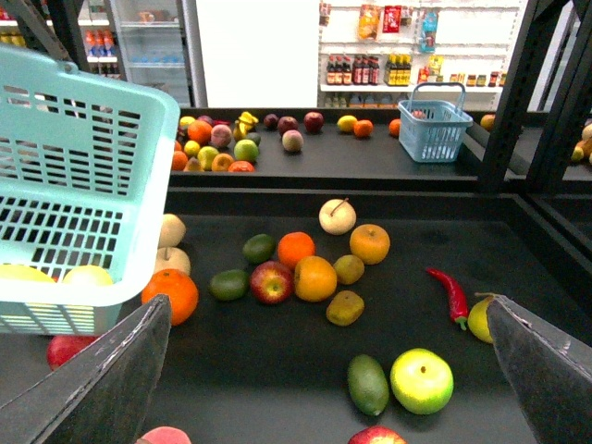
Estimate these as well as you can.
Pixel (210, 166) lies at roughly one hundred twenty-one centimetres from the camera.
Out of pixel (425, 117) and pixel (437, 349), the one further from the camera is pixel (425, 117).
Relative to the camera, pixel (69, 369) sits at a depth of seven centimetres.
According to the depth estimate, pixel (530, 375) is eight centimetres from the camera.
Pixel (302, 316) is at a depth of sixty-six centimetres.
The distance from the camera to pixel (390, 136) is one hundred sixty-one centimetres.
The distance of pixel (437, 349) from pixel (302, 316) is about twenty-three centimetres.
